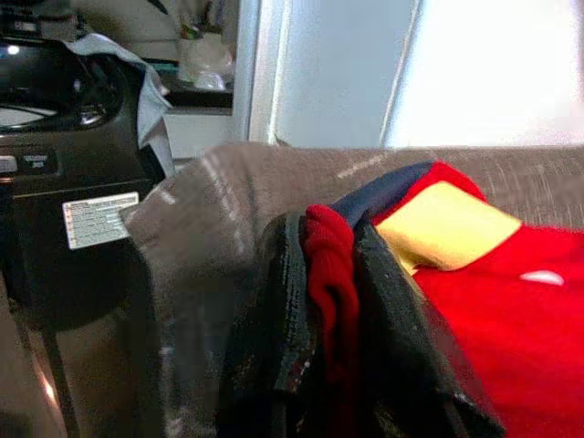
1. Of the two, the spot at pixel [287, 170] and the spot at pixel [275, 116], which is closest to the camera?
spot at pixel [287, 170]
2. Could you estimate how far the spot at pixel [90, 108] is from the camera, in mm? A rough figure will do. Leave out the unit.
337
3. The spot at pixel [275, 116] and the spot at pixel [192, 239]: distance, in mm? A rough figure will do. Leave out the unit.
233
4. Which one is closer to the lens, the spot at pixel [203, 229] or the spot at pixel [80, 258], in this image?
spot at pixel [203, 229]
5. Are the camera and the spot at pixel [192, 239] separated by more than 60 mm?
yes
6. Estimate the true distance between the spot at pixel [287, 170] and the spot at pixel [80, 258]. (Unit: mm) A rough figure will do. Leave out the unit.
303
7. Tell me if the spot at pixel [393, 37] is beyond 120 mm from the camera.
yes
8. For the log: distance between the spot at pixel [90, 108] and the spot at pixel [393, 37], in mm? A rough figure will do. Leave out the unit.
273
